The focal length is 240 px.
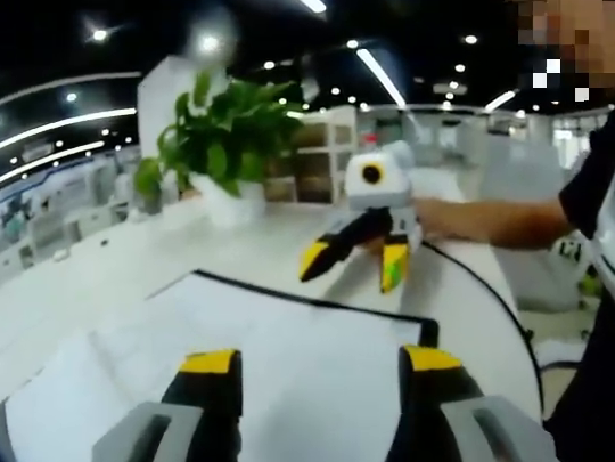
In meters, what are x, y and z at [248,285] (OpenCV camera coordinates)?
(-0.069, 0.063, 0.274)

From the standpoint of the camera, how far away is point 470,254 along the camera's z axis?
28.1 centimetres

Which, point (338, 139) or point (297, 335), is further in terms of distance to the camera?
point (338, 139)

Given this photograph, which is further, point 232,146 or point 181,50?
point 181,50

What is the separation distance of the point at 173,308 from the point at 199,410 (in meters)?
0.206

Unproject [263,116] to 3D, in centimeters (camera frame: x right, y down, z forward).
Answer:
(-8.0, -20.4, 39.8)

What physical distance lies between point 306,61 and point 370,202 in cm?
146.5

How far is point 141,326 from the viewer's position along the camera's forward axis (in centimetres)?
19.7

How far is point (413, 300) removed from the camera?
215 millimetres

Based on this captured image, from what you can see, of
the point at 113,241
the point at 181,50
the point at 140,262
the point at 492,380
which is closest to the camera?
the point at 492,380

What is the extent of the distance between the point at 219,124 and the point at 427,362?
1.363 ft

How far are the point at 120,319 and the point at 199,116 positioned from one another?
1.271 ft

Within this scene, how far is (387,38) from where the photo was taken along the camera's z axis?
250.8cm

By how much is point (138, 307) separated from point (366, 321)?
10.22 inches

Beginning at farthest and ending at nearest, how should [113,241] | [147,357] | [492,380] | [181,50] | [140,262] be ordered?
[181,50]
[113,241]
[140,262]
[147,357]
[492,380]

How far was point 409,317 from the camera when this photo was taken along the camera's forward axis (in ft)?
0.617

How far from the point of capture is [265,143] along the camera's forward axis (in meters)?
0.429

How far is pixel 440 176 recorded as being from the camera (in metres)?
1.013

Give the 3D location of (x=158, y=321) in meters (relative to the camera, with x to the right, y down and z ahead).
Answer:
(-0.157, 0.093, 0.208)

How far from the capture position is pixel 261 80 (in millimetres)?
3639

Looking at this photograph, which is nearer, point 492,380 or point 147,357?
point 492,380

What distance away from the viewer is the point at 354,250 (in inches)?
13.34

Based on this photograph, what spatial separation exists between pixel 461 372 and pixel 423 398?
2.5cm
